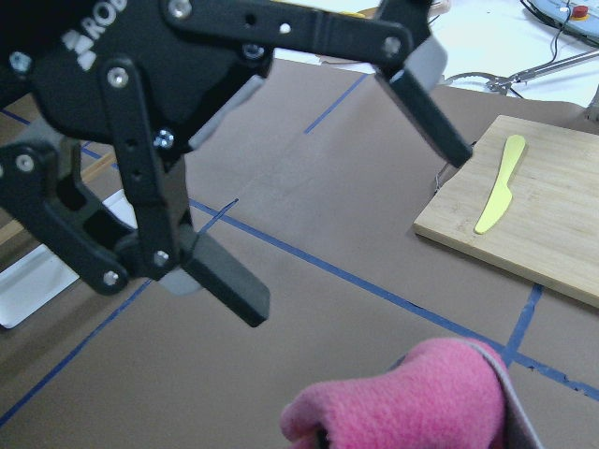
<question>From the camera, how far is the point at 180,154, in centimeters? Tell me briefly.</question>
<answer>The distance between the lens and the point at 180,154 is 14.4cm.</answer>
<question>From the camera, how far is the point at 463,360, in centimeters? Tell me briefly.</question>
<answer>The distance between the lens and the point at 463,360 is 18.8cm.</answer>
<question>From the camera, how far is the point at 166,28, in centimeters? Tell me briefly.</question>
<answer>The distance between the lens and the point at 166,28 is 12.3cm.</answer>
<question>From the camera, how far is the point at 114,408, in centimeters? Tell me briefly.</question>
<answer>The distance between the lens and the point at 114,408 is 44.6cm.</answer>
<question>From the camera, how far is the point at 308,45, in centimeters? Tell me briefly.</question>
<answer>The distance between the lens and the point at 308,45 is 13.3cm.</answer>
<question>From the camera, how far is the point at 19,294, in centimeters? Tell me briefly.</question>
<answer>The distance between the lens and the point at 19,294 is 59.2cm.</answer>
